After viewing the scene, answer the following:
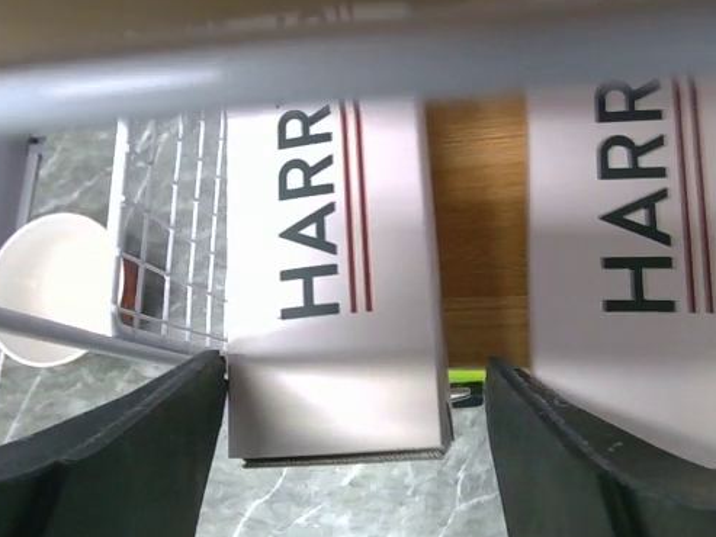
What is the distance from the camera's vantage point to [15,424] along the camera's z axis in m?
0.478

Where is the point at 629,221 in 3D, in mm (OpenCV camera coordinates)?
(67, -12, 138)

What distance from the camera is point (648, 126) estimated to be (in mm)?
142

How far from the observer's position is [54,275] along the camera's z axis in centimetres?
46.8

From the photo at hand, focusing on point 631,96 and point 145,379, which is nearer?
point 631,96

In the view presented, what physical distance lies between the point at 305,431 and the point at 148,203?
0.402 meters

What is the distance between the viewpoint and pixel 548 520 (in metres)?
0.093

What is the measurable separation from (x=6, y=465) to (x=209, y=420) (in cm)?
6.2

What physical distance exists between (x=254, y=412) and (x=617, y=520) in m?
0.096

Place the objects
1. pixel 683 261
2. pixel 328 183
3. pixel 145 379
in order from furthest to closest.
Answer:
pixel 145 379 → pixel 328 183 → pixel 683 261

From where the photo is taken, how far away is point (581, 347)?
5.27 inches

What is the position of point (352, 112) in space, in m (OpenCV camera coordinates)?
(-0.001, -0.043, 0.160)

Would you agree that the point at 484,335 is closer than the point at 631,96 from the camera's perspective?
No

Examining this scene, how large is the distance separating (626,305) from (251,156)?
10.7 cm

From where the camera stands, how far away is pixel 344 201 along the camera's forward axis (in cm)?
15.4

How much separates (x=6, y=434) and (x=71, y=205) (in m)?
0.204

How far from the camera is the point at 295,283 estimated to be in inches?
5.89

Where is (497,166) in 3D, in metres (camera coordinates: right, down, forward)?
(0.045, -0.033, 0.183)

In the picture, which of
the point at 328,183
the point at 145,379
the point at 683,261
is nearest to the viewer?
the point at 683,261

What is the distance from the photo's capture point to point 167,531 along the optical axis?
0.358ft

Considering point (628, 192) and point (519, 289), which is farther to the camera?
point (519, 289)

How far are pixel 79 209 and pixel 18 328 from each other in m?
0.453

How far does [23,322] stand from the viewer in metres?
0.106
